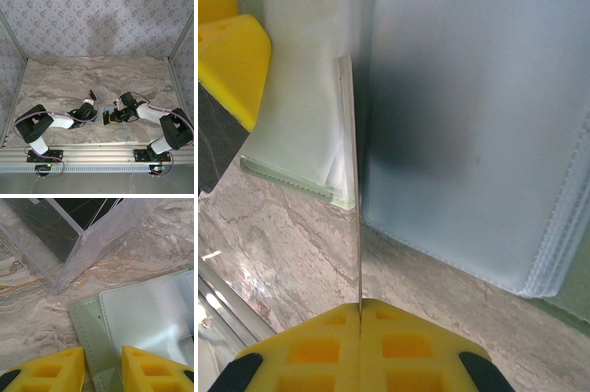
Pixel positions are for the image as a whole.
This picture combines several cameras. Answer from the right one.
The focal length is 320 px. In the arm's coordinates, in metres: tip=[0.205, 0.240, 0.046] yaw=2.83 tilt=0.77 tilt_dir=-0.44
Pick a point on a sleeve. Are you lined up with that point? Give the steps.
Sleeve: at (486, 148)
Going straight down, the gripper lands at: (424, 268)
Error right in the picture ≈ 0.018 m
Error up in the picture ≈ 0.047 m
Picture right, in the arm's axes = (cos(yaw), sin(yaw)) = (cos(2.83), sin(2.83)) = (-0.952, 0.307)
Picture up, in the arm's axes = (-sin(yaw), cos(yaw)) = (-0.307, -0.952)
Move = error right × picture right + error up × picture up = 0.018 × (-0.952, 0.307) + 0.047 × (-0.307, -0.952) = (-0.032, -0.039) m
Target = tip + move = (0.205, 0.240) + (-0.032, -0.039) = (0.173, 0.201) m
Length of the move = √((-0.032)² + (-0.039)²) = 0.050 m
Lined up (within 0.02 m)? 0.050 ≥ 0.02, so no
